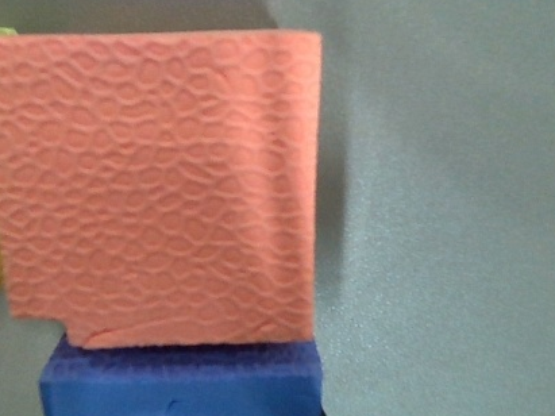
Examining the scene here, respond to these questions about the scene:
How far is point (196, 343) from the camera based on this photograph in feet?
0.350

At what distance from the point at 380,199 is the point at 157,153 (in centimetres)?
8.9

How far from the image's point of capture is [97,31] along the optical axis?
0.143m

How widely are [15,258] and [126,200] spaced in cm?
2.4

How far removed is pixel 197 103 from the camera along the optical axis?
9.0 centimetres

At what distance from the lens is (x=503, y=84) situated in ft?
0.514

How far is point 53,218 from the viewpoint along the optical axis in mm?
93

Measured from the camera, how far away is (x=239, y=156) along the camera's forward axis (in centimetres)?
9.3

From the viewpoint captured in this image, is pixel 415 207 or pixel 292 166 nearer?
pixel 292 166

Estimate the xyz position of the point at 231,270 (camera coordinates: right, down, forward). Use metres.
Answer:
(-0.009, 0.012, 0.099)

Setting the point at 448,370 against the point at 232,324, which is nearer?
the point at 232,324

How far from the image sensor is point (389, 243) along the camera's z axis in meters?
0.168

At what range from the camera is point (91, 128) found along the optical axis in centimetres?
8.9

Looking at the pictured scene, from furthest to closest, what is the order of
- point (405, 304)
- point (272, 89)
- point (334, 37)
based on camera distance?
1. point (405, 304)
2. point (334, 37)
3. point (272, 89)

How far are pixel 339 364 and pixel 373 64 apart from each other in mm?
98

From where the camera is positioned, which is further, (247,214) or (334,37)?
(334,37)

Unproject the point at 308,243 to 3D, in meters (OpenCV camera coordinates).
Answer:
(0.006, 0.007, 0.099)

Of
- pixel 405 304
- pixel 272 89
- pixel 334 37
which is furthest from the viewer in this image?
pixel 405 304

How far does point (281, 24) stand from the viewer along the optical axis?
0.480 ft

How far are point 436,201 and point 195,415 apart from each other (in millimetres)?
100

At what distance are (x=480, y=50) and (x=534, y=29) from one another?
1.6 centimetres

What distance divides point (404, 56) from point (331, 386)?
110 mm

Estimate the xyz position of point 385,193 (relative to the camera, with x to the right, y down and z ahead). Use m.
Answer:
(0.033, -0.004, 0.163)
